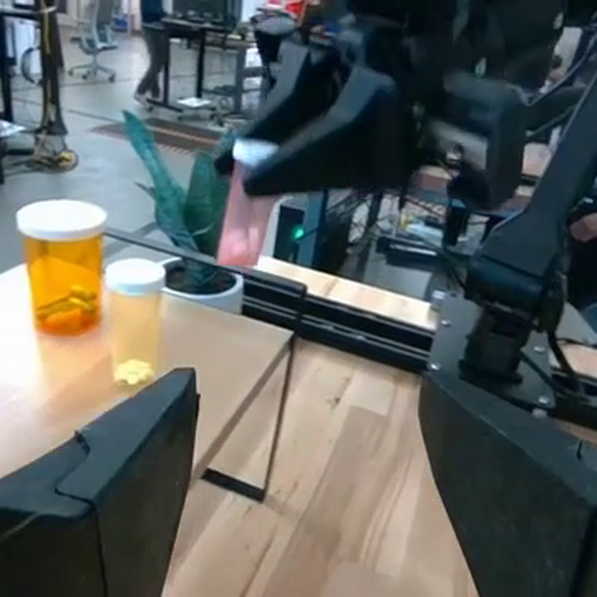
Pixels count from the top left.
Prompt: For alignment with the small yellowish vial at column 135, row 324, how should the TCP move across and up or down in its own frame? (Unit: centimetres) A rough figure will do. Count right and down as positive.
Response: (-8, 4)

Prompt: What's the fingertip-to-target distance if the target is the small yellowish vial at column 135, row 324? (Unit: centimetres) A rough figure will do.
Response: 17

